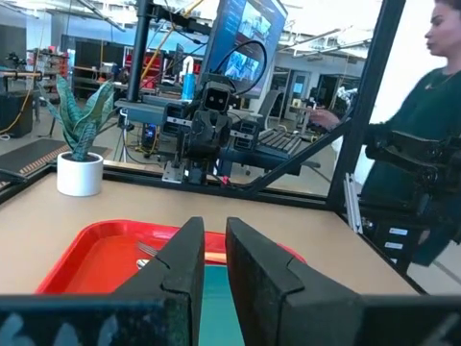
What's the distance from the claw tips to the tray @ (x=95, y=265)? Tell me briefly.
approx 40.1 cm
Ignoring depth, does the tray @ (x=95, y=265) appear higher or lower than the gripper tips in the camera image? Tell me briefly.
In the camera image, the tray @ (x=95, y=265) appears lower than the gripper tips.
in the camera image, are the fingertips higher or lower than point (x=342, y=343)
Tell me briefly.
The fingertips are higher in the camera image.
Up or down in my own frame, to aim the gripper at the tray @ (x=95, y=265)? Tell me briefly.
Go down.
